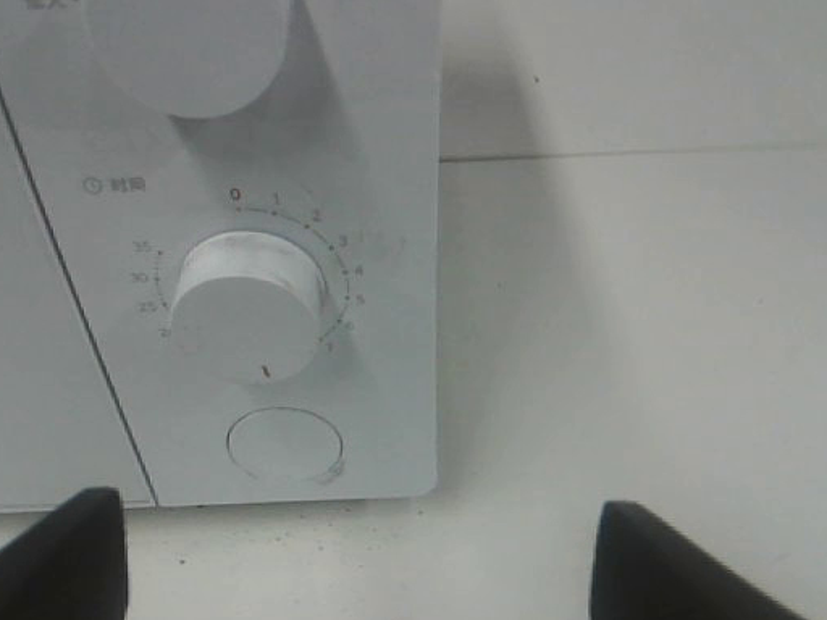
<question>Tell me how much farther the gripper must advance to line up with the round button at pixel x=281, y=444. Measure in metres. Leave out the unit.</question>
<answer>0.117</answer>
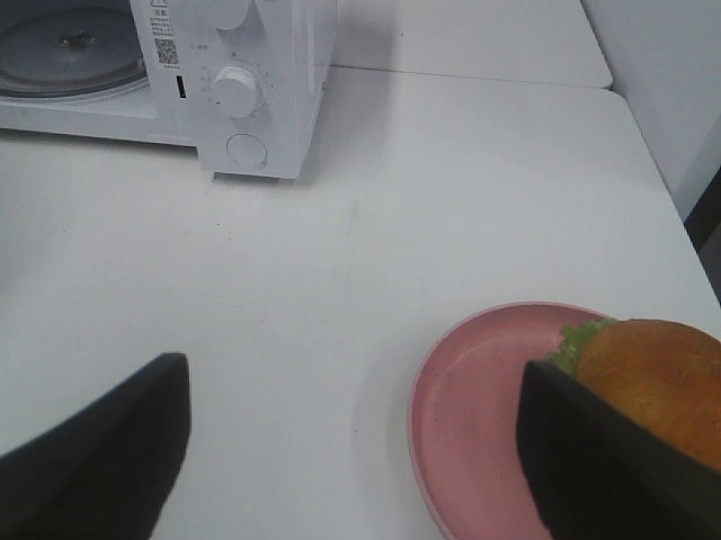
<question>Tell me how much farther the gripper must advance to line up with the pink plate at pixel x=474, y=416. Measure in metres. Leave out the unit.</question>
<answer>0.207</answer>
